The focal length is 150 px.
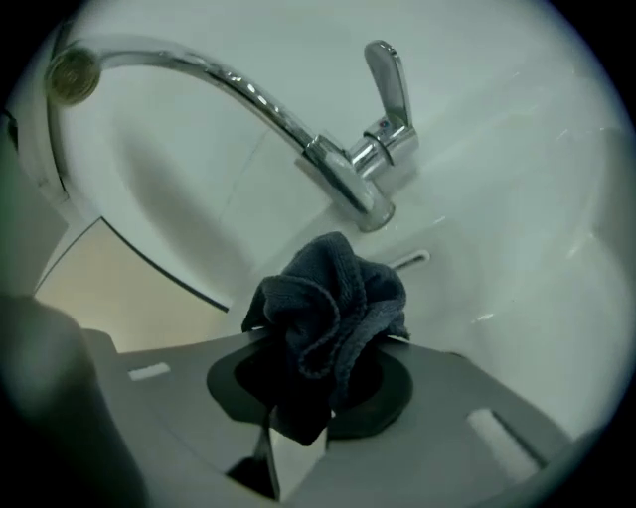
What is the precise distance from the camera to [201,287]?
1.920ft

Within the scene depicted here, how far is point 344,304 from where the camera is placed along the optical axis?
0.078 metres

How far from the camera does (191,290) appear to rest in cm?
60.0

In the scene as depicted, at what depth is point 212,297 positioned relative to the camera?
2.020 feet

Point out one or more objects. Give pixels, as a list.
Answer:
- cloth (333, 297)
- spout (230, 85)

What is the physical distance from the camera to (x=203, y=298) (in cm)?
61.4

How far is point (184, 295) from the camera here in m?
0.567
